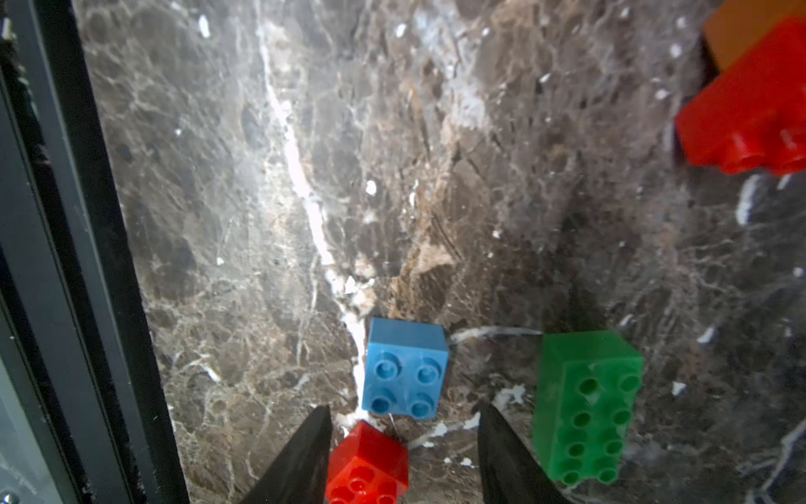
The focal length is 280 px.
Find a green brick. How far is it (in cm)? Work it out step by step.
Pixel: (592, 366)
Opposite edges: (577, 481), (596, 331)
Size in the image = √((596 − 577)² + (481 − 331)²) = 151 px
Physical size ≈ 6.6 cm
Depth = focal length × physical size / size in the image = 280 × 6.6 / 151 = 12.2 cm
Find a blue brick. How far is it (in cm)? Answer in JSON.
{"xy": [407, 349], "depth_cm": 11.1}
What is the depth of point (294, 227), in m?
0.115
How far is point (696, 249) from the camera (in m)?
0.117
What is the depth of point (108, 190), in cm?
11.0
